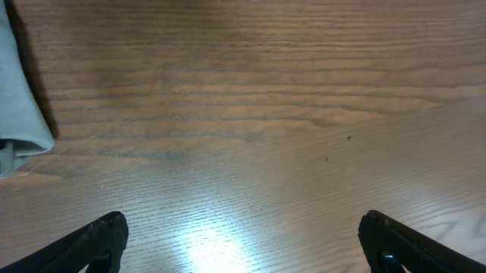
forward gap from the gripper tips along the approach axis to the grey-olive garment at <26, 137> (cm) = 9
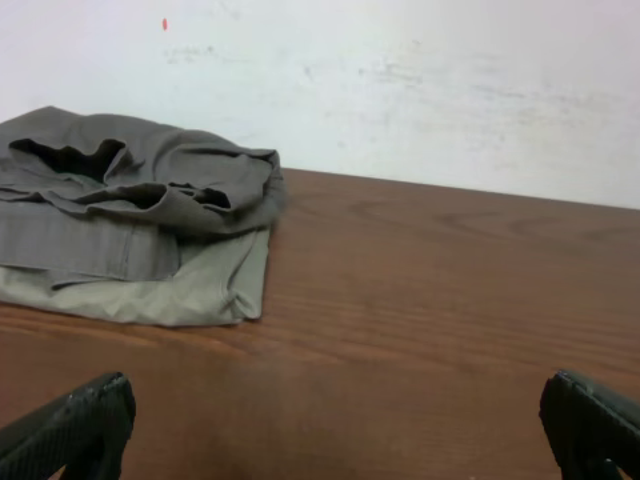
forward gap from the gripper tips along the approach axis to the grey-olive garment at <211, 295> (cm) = 19
